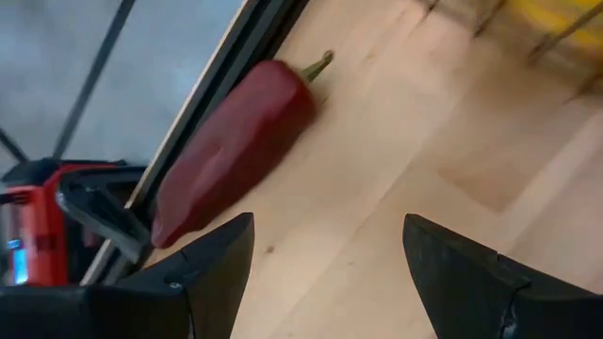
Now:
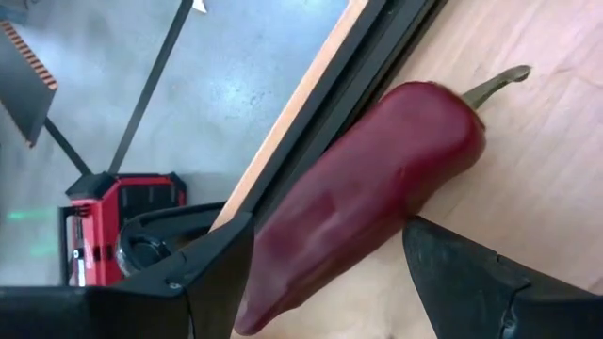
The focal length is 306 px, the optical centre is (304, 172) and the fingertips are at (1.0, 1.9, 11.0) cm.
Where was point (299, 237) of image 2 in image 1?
[196, 169]
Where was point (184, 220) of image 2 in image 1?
[116, 176]
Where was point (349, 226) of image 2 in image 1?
[229, 161]
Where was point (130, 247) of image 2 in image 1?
[70, 191]
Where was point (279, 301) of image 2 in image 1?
[184, 222]
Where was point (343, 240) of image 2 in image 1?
[224, 169]
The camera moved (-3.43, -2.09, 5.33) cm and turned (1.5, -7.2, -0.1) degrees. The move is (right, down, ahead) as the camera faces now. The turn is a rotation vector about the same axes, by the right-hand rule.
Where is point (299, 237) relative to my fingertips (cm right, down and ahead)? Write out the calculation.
Same point in image 1: (196, 169)
Lens distortion: small
With the camera's turn undone = (196, 169) rotated by (-1.5, 7.2, 0.1) degrees = (238, 177)
Parallax in x = 238 - 299 = -61 px
Pixels from centre = 238 - 304 = -66 px
Depth = (focal length * move right - pixels from centre * move ahead) / parallax = (306 * (-3.43) - (-66) * 5.33) / (-61) = (-1049.58 - (-351.78)) / (-61) = -697.8 / (-61) = 11.4 cm
Right of the camera = (x - centre x) * depth / focal length = (299 - 304) * 11.4 / 306 = -0.2 cm
Down from the camera = (y - centre y) * depth / focal length = (237 - 172) * 11.4 / 306 = 2.4 cm
Offset = (right, down, depth) - fingertips = (-0.2, 2.4, 11.4) - (1.0, 1.9, 11.0) = (-1.2, 0.5, 0.4) cm
Between the fingers? yes
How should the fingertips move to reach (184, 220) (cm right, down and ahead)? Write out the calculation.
Same point in image 1: (116, 176)
Lens distortion: small
With the camera's turn undone = (116, 176) rotated by (-1.5, 7.2, 0.1) degrees = (165, 183)
Parallax in y = 183 - 220 = -37 px
Pixels from centre = 183 - 172 = 11 px
Depth = (focal length * move down - pixels from centre * move ahead) / parallax = (306 * (-2.09) - 11 * 5.33) / (-37) = (-639.54 - 58.63) / (-37) = -698.17 / (-37) = 18.9 cm
Right of the camera = (x - centre x) * depth / focal length = (184 - 304) * 18.9 / 306 = -7.4 cm
Down from the camera = (y - centre y) * depth / focal length = (220 - 172) * 18.9 / 306 = 3.0 cm
Offset = (right, down, depth) - fingertips = (-7.4, 3.0, 18.9) - (1.0, 1.9, 11.0) = (-8.4, 1.1, 7.9) cm
Between the fingers? no
